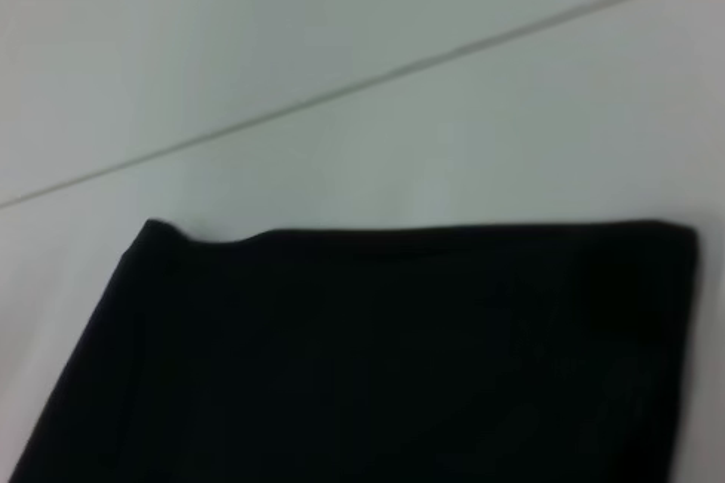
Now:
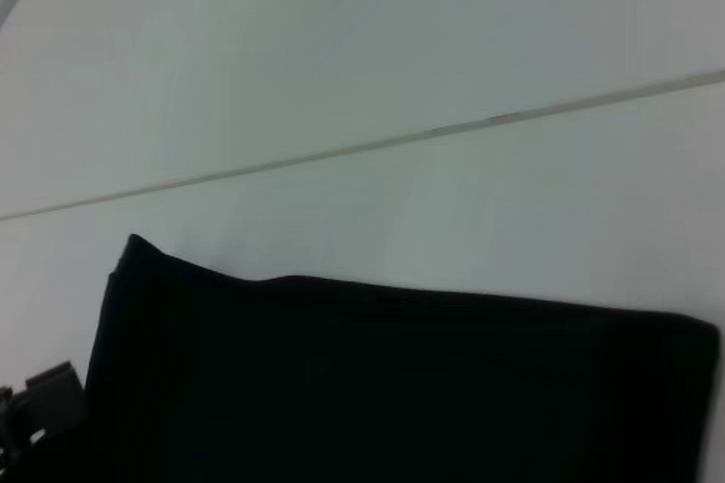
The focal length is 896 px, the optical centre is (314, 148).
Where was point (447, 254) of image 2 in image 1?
[424, 191]
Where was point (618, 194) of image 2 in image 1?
[589, 111]
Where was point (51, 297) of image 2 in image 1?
[42, 280]
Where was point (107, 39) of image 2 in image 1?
[76, 20]
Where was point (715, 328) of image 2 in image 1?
[692, 231]
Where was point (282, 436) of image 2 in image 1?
[276, 388]
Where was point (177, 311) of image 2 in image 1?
[165, 279]
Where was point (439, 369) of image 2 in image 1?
[425, 305]
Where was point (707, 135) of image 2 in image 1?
[673, 42]
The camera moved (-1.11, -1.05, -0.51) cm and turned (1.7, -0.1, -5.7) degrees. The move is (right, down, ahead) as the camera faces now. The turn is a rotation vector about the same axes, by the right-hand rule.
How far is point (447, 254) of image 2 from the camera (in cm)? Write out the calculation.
In image 1: (424, 191)
Lens distortion: small
With the camera's turn undone = (424, 191) rotated by (-1.7, 0.1, 5.7) degrees = (420, 228)
Parallax in x = 420 - 447 = -27 px
Pixels from centre = 420 - 314 = 106 px
Depth = (focal length × move right - pixels from centre × move ahead) / parallax = (896 × (-1.11) - 106 × (-0.51)) / (-27) = (-994.56 - (-54.06)) / (-27) = -940.5 / (-27) = 34.8 cm
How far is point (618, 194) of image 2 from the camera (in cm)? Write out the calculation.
In image 1: (589, 111)
Lens distortion: small
With the camera's turn undone = (589, 111) rotated by (-1.7, 0.1, 5.7) degrees = (592, 165)
Parallax in y = 165 - 194 = -29 px
Pixels from centre = 165 - 148 = 17 px
Depth = (focal length × move down - pixels from centre × move ahead) / parallax = (896 × (-1.05) - 17 × (-0.51)) / (-29) = (-940.8 - (-8.67)) / (-29) = -932.13 / (-29) = 32.1 cm
